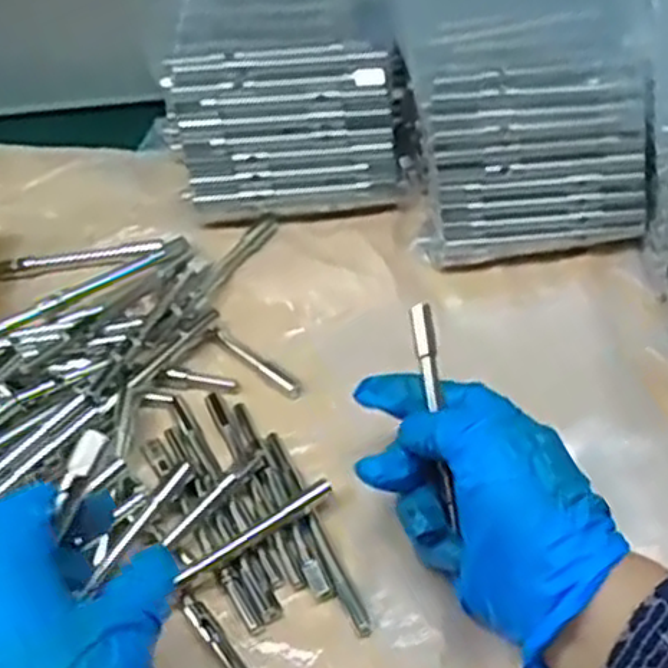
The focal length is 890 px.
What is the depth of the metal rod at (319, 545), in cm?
40.6
